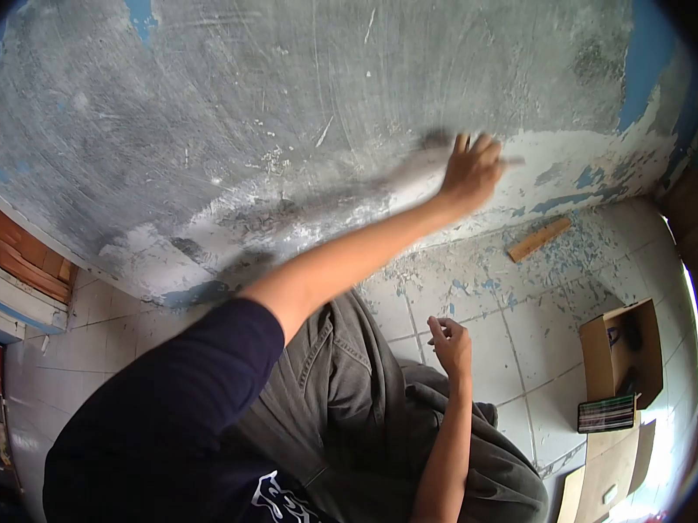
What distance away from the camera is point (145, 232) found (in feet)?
1.221

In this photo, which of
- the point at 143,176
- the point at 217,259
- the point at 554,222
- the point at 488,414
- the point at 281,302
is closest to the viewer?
the point at 281,302

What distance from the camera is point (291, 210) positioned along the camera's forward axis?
0.423 m

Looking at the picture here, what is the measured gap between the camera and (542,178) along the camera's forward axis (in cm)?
45.3

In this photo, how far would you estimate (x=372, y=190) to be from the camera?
0.417 metres

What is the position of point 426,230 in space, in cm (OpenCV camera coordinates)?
(9.0, -3.6, 30.3)

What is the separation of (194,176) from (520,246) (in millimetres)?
704

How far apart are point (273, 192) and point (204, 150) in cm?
12.6

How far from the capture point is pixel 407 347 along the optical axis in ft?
1.756

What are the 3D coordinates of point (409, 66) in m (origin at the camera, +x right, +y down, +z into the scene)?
(0.069, -0.215, 0.234)

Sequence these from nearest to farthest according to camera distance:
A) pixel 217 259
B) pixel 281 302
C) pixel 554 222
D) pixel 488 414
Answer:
pixel 281 302
pixel 488 414
pixel 217 259
pixel 554 222

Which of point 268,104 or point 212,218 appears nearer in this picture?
point 268,104

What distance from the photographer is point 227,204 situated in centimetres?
37.5

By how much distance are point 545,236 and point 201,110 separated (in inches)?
31.05

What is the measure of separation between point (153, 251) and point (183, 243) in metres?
0.073

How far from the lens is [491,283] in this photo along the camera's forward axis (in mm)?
565

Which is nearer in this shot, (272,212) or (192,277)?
(272,212)

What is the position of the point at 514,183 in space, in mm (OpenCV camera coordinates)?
(335, -158, 452)

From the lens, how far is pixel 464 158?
0.303 meters

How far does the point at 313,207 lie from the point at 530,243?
1.828 ft

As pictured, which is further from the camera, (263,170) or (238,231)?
(238,231)

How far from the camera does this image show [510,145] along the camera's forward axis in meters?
0.361

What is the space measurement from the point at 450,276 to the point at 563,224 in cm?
41.2
